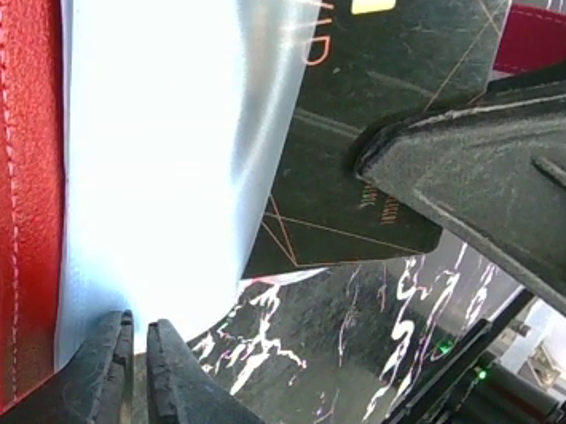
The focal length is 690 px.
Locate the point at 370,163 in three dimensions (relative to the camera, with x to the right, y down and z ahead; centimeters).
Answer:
(1.8, -1.1, 16.0)

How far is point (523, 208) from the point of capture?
17.1 cm

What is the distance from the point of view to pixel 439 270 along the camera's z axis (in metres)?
0.35

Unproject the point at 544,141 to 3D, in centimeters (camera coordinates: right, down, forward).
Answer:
(5.4, -1.5, 16.1)

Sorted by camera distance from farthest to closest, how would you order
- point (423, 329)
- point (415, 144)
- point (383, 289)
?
point (423, 329) → point (383, 289) → point (415, 144)

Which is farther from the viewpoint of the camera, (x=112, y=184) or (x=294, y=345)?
(x=294, y=345)

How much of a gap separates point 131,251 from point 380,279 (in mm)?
169

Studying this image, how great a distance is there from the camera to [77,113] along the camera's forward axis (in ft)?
0.34

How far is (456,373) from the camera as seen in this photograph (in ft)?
1.65

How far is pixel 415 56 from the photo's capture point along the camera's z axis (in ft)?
0.52

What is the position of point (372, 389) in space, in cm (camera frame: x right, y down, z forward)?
(4.5, 9.4, 37.4)

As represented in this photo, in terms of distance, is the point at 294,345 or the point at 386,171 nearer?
the point at 386,171

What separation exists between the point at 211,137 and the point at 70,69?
0.04 m

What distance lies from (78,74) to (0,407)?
0.07 metres

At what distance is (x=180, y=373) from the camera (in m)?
0.10

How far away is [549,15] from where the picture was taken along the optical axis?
20.6 centimetres

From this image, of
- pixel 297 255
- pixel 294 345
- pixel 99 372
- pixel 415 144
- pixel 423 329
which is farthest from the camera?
pixel 423 329

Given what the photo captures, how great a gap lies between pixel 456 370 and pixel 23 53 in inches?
17.96

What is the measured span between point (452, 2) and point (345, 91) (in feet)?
0.10

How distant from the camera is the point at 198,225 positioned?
0.15 meters

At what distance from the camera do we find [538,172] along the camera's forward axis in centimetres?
16.6

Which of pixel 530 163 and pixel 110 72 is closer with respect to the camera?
pixel 110 72

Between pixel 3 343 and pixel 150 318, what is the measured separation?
3.8cm
